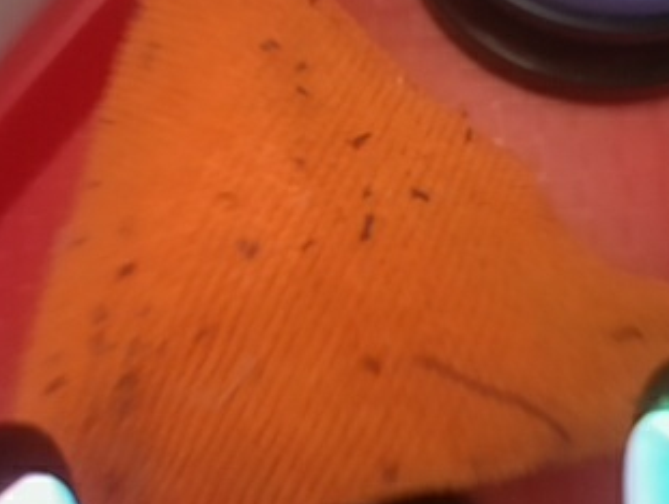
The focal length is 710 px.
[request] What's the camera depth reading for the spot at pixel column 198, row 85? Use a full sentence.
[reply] The spot at pixel column 198, row 85 has a depth from the camera of 10.8cm.
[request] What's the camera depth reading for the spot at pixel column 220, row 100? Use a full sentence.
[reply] The spot at pixel column 220, row 100 has a depth from the camera of 10.6cm.
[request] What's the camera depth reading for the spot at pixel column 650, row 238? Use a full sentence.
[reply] The spot at pixel column 650, row 238 has a depth from the camera of 14.4cm.
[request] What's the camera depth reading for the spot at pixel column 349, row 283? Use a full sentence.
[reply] The spot at pixel column 349, row 283 has a depth from the camera of 9.9cm.
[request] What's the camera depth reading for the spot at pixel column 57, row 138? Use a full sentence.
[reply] The spot at pixel column 57, row 138 has a depth from the camera of 16.9cm.
